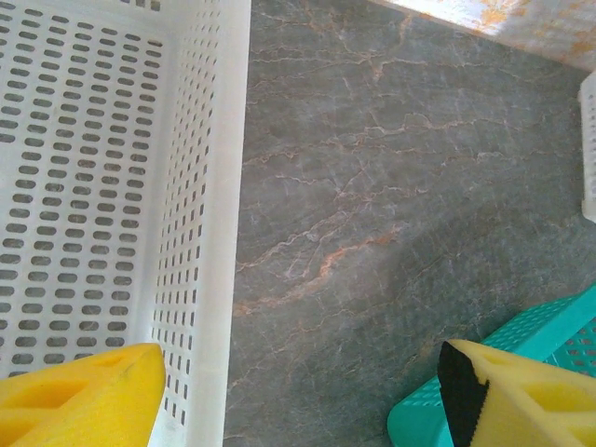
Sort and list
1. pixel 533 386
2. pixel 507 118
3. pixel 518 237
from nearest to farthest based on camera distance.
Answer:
1. pixel 533 386
2. pixel 518 237
3. pixel 507 118

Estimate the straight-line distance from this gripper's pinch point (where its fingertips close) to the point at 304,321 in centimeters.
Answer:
18.3

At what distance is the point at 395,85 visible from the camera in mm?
351

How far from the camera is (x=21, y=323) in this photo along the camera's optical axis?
21.4 cm

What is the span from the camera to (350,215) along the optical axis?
0.304m

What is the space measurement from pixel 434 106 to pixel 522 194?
137 mm

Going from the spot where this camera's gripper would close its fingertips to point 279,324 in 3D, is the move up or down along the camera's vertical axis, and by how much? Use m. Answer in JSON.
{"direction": "down", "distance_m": 0.038}

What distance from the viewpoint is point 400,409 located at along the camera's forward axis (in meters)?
0.267

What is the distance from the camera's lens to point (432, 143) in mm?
353

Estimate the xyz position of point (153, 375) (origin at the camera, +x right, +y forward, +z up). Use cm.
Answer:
(-3.5, 9.0, -3.7)

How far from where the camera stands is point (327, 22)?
0.343 m

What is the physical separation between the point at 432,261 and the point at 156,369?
0.280m

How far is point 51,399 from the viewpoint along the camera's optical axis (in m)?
0.073

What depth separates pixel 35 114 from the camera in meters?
0.240

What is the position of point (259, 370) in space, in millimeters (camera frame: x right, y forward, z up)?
(-24, 258, -103)

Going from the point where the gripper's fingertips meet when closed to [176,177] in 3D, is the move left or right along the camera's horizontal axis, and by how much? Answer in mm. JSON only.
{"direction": "left", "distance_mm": 75}

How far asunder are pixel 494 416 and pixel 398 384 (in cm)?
24.5

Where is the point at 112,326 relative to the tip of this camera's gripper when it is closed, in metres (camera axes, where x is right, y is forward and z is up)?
(-0.116, 0.137, -0.030)

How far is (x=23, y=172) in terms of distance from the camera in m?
0.232

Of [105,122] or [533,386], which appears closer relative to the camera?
[533,386]

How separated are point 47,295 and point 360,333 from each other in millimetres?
215

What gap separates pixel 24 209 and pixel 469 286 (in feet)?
1.153

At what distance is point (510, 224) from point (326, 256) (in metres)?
0.216

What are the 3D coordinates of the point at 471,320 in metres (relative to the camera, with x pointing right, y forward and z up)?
(0.160, 0.327, -0.087)

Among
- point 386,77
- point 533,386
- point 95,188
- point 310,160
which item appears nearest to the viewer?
point 533,386

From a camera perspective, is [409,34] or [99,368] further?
[409,34]
